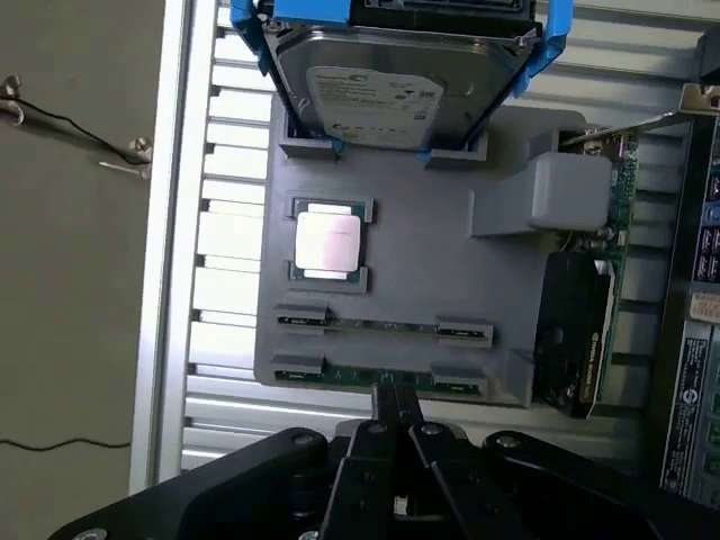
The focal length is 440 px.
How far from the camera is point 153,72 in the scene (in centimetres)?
111.8

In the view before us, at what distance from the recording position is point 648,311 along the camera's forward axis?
318 millimetres

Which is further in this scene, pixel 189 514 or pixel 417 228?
pixel 417 228

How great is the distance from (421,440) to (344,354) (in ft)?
0.696

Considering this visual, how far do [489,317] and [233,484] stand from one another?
25.3 centimetres

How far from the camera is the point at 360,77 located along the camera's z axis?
0.190 metres

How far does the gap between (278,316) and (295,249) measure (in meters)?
0.046

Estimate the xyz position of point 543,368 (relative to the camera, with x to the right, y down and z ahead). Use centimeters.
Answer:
(11.7, 5.9, 28.0)

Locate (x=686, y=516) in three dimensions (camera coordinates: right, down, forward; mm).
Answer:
(56, 41, 75)

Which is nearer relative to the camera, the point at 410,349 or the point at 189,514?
the point at 189,514

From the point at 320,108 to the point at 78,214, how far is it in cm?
116.7

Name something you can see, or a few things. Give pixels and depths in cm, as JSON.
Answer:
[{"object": "square processor chip", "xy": [329, 241], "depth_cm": 29.5}, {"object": "grey holder", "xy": [428, 282], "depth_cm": 31.0}, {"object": "upright expansion card", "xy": [579, 326], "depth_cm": 24.6}]

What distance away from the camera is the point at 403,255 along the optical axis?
310 mm

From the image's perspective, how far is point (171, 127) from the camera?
310mm

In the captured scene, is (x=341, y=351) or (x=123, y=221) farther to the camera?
(x=123, y=221)

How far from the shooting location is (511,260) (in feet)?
1.012

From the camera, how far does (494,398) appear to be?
0.317 meters

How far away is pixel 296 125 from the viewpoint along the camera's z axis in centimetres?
27.0
